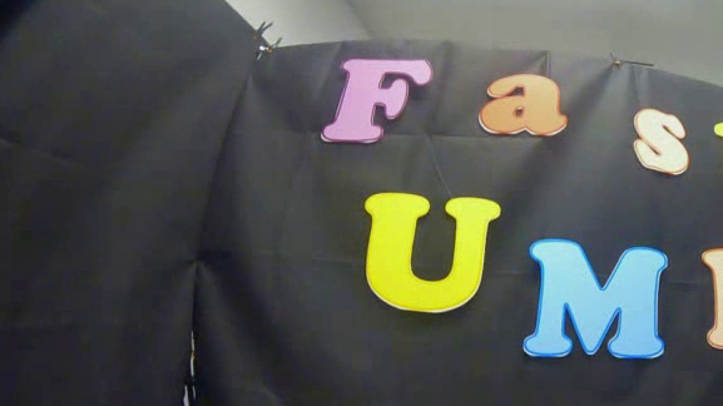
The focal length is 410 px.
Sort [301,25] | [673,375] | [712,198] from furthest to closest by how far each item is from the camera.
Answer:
[301,25] → [712,198] → [673,375]

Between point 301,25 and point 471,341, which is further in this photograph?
point 301,25

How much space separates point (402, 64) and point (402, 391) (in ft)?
3.28

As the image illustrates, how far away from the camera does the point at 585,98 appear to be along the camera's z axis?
3.310 ft

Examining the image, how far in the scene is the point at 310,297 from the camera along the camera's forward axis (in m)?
0.93

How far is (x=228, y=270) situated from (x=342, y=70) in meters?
0.70

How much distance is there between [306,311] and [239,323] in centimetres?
17.9

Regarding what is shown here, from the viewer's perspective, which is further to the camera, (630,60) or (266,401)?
(630,60)

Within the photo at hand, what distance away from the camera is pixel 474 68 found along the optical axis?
112.1 centimetres

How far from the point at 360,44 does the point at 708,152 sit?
1106 millimetres

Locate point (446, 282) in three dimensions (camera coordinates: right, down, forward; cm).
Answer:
(18.7, 20.1, 87.9)

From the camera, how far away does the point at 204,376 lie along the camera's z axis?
90.8 centimetres

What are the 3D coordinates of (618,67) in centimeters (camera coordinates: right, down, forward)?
(71.8, -53.8, 104.2)

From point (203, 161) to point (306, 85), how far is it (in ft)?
1.21

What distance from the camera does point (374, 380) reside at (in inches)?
32.56

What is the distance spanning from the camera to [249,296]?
0.95 m

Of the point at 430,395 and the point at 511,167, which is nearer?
the point at 430,395

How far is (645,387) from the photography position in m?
0.65

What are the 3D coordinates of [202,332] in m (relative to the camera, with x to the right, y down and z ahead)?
(-0.427, 0.327, 0.946)

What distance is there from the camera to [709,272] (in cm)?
72.3

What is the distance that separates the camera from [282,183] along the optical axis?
1.05 m

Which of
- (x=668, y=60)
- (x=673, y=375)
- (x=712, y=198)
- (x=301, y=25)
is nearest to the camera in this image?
(x=673, y=375)

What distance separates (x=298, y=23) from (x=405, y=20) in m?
0.59
